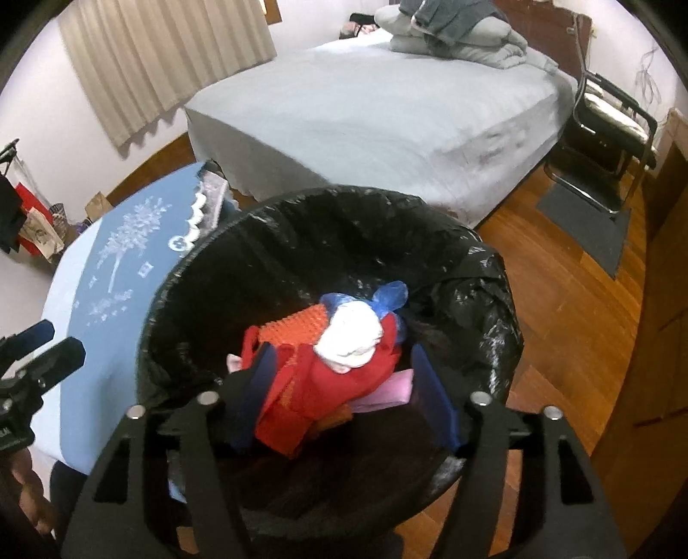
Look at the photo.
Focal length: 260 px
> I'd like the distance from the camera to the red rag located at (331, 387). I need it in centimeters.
25 cm.
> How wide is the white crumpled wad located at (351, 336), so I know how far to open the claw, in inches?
It measures about 2 in.
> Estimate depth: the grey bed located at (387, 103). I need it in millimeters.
Maybe 519 mm.
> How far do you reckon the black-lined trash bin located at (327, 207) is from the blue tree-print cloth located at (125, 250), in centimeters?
It's about 37 cm.
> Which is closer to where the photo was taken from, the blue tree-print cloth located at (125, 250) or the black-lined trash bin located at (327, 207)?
the black-lined trash bin
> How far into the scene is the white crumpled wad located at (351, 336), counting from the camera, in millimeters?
Approximately 254 mm.
